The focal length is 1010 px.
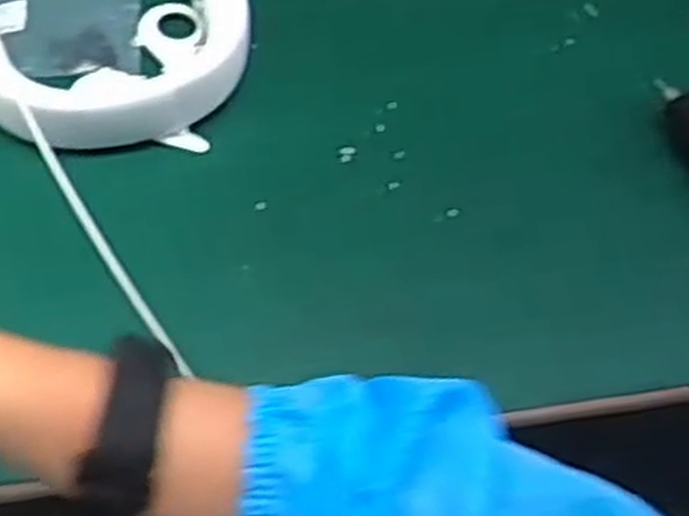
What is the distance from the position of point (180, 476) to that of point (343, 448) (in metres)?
0.06

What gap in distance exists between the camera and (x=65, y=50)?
66.3cm

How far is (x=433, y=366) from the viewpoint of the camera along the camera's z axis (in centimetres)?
96.2

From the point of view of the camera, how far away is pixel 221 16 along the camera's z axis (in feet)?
2.11

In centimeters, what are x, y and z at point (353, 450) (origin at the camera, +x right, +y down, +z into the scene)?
(0.2, 6.2, 32.8)

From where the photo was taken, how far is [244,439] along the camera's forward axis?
33.5cm

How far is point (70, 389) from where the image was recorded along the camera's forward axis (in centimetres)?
32.8

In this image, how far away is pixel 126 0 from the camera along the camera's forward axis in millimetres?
696

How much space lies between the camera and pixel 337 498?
323 mm

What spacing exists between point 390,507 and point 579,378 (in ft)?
1.98

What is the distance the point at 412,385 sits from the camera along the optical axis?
0.35 meters

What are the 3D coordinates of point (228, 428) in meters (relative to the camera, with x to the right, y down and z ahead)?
(-0.039, 0.057, 0.337)

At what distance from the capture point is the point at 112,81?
63.3 cm

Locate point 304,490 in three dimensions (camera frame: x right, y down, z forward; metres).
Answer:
(-0.013, 0.074, 0.324)

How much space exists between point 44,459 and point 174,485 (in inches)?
1.74
